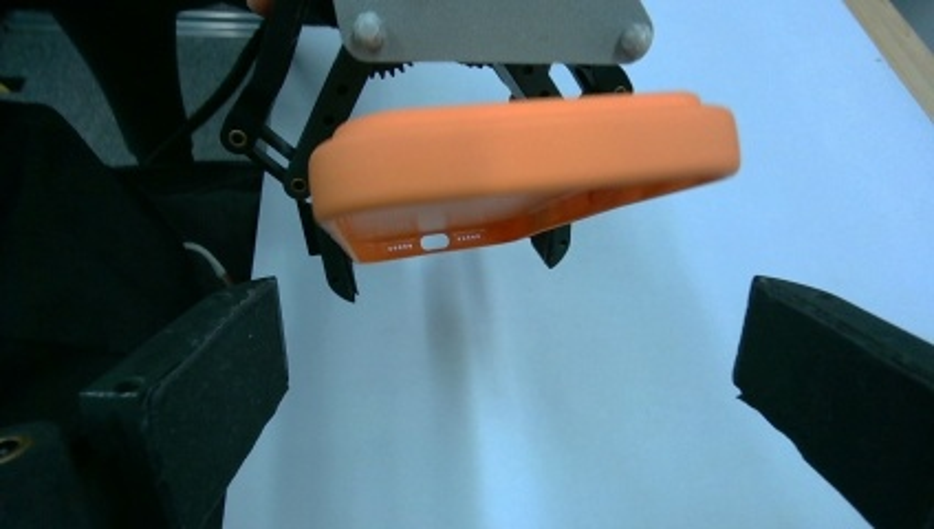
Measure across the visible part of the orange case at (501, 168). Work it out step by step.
Real size ≈ 6.6 cm
Endpoints: (313, 196), (734, 134)
Apparent size = sqrt((734 - 313)^2 + (196 - 134)^2) = 426 px
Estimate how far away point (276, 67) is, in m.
0.140
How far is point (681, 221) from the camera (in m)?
0.301
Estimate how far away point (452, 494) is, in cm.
21.1
